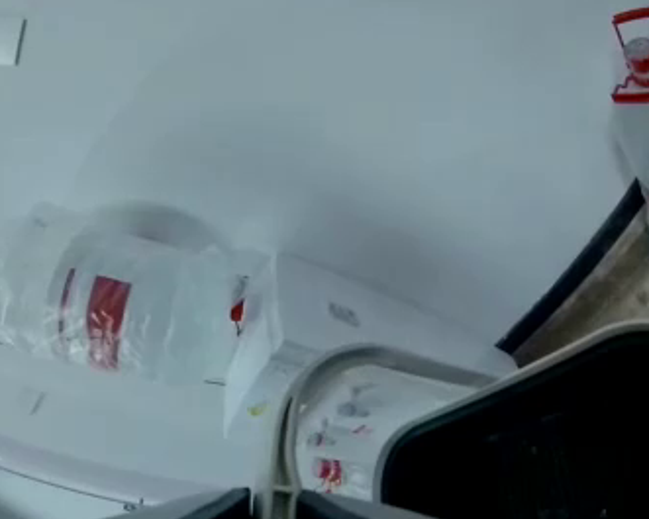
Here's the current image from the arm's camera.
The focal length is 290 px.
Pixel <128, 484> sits 56 cm from the camera.
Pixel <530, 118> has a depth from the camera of 50 cm.
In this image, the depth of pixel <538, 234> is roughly 63 cm.
